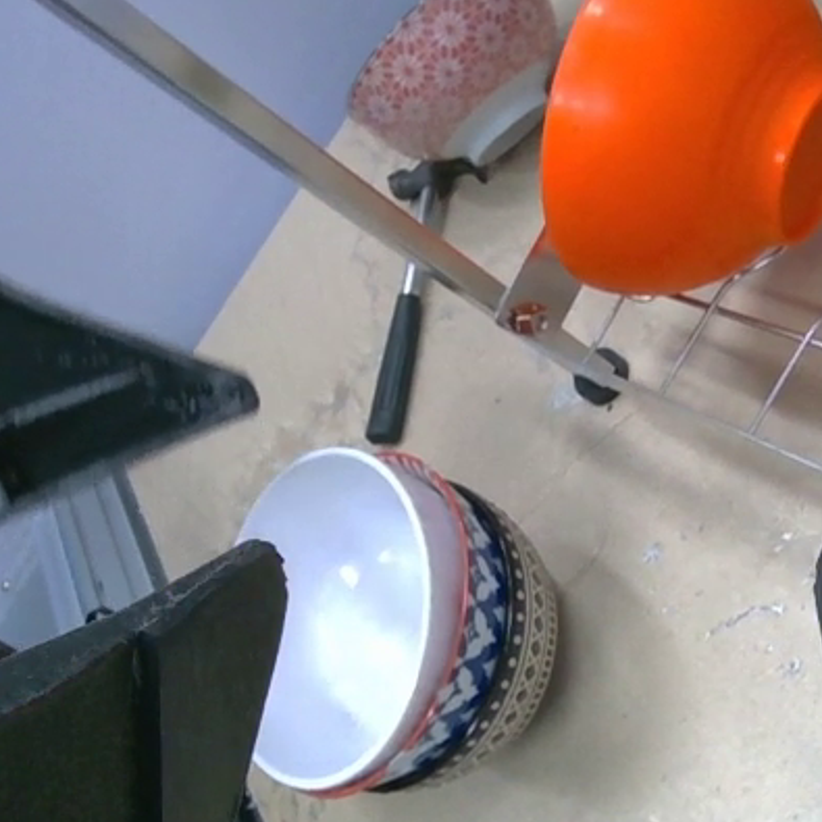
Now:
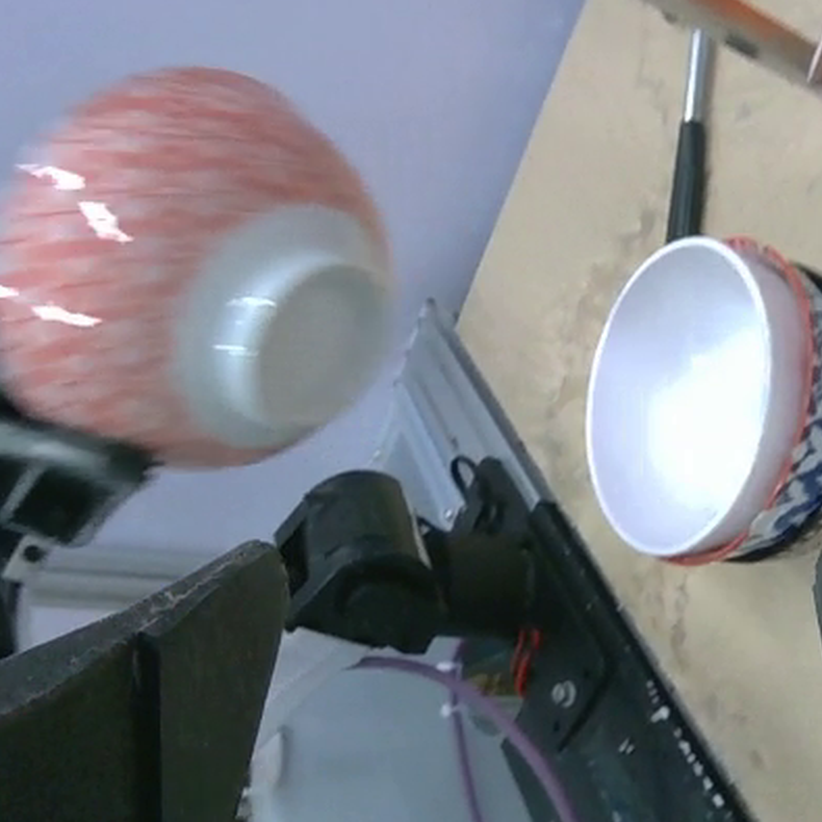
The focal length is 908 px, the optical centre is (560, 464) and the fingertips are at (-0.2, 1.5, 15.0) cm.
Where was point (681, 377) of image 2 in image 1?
[342, 594]
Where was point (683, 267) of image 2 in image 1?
[349, 473]
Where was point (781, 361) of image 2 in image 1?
[438, 593]
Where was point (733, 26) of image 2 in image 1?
[425, 255]
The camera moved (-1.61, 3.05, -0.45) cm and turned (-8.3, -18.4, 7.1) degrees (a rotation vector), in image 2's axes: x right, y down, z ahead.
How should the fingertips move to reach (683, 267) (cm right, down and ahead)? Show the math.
Same point in image 1: (349, 473)
Lens distortion: small
With the camera's turn undone = (349, 473) rotated by (8.3, 18.4, -7.1) degrees = (638, 349)
Parallax in y = 349 - 267 = 82 px
Pixels from centre = 349 - 464 = -115 px
Depth = (focal length · move down - pixels from centre · move ahead) / parallax = (908 · 3.05 - (-115) · (-0.45)) / 82 = (2769.4 - 51.75) / 82 = 2717.65 / 82 = 33.1 cm
Right of the camera = (x - centre x) · depth / focal length = (683 - 560) · 33.1 / 908 = 4.5 cm
Down from the camera = (y - centre y) · depth / focal length = (267 - 464) · 33.1 / 908 = -7.2 cm
Offset = (right, down, depth) - fingertips = (4.5, -7.2, 33.1) - (-0.2, 1.5, 15.0) = (4.7, -8.7, 18.1) cm
Between the fingers? no
